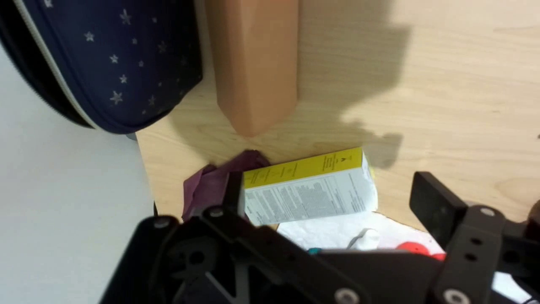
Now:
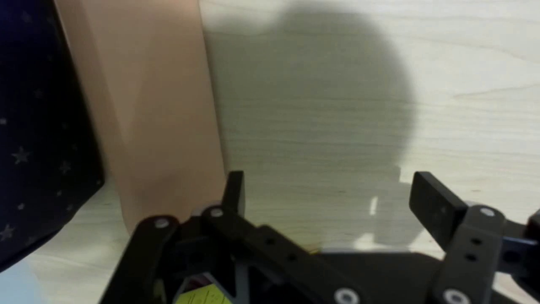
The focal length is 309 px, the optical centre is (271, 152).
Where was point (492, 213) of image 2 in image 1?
on the gripper
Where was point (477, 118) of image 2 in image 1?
[509, 49]
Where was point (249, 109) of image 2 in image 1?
[324, 28]
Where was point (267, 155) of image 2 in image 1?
[332, 67]
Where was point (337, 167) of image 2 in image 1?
[385, 82]
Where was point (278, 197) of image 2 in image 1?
[334, 102]
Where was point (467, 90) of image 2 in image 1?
[505, 25]
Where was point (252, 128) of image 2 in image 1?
[323, 44]
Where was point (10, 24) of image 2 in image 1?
out of view
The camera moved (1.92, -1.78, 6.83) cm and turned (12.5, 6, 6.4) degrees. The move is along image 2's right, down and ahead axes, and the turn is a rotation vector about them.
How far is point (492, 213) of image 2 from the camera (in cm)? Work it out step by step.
Match in image 1: it moves with the camera, so can't triangulate
Depth ≈ 11.4 cm
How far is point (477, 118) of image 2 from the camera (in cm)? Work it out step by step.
Match in image 1: (509, 49)
Lens distortion: small
Without the rotation = (509, 49) rotated by (-12.5, -6, -6.4) degrees = (443, 103)
Shift in x = 443 - 477 = -34 px
Pixels from centre = 443 - 271 = 172 px
Depth = (focal length × move right - pixels from centre × move ahead) / shift = (309 × 1.92 - 172 × 6.83) / (-34) = (593.28 - 1174.76) / (-34) = -581.48 / (-34) = 17.1 cm
